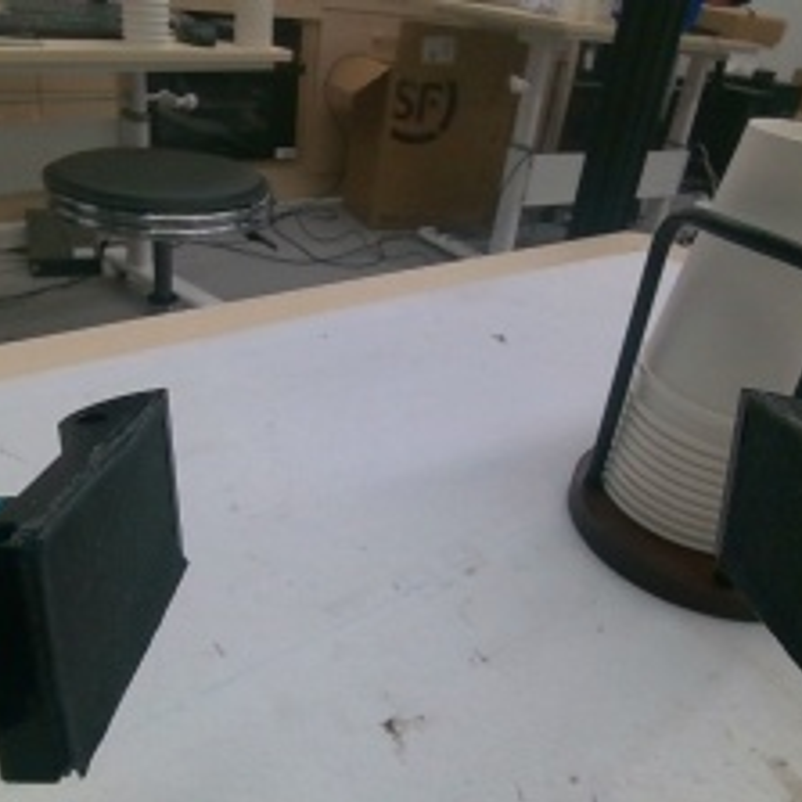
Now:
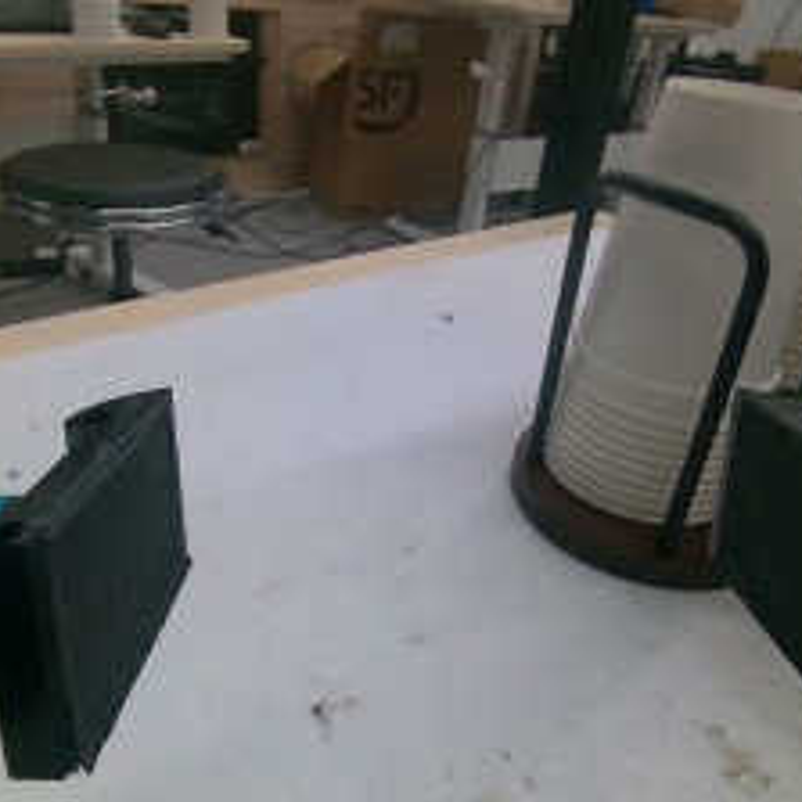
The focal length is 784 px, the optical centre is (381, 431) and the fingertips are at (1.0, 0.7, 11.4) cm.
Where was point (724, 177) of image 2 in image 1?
out of view
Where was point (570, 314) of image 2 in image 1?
[638, 344]
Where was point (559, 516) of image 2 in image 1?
[619, 543]
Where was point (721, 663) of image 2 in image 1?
[781, 696]
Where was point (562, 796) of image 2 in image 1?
out of view
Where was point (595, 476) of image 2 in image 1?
[658, 506]
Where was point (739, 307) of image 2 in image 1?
out of view
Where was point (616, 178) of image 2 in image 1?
[694, 214]
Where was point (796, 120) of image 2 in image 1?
out of view
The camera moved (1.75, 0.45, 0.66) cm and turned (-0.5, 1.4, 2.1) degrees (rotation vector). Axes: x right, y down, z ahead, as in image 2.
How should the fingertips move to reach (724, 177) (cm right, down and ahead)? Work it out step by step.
In image 1: out of view, so can't triangulate
Estimated depth ≈ 23.2 cm
Right of the camera = (x − centre x) × depth ÷ focal length = (724 − 381) × 23.2 ÷ 784 = 10.1 cm
Down from the camera = (y − centre y) × depth ÷ focal length = (177 − 431) × 23.2 ÷ 784 = -7.5 cm
From the fingertips = (right, down, depth) − fingertips = (10.1, -7.5, 23.2) − (1.0, 0.7, 11.4) = (9.1, -8.2, 11.8) cm
Would the fingertips close on that exact spot? no
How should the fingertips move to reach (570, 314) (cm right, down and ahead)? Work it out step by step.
In image 1: (638, 344)
Lens distortion: small
With the camera's turn undone = (638, 344) rotated by (0.5, -1.4, -2.1) degrees = (614, 329)
Parallax in x = 614 − 570 = 44 px
Pixels from centre = 614 − 381 = 233 px
Depth = (focal length × move right − pixels from centre × move ahead) ÷ parallax = (784 × 1.75 − 233 × 0.66) ÷ 44 = (1372 − 153.78) ÷ 44 = 1218.22 ÷ 44 = 27.7 cm
Right of the camera = (x − centre x) × depth ÷ focal length = (570 − 381) × 27.7 ÷ 784 = 6.7 cm
Down from the camera = (y − centre y) × depth ÷ focal length = (314 − 431) × 27.7 ÷ 784 = -4.1 cm
From the fingertips = (right, down, depth) − fingertips = (6.7, -4.1, 27.7) − (1.0, 0.7, 11.4) = (5.7, -4.8, 16.3) cm
Would the fingertips close on that exact spot? no
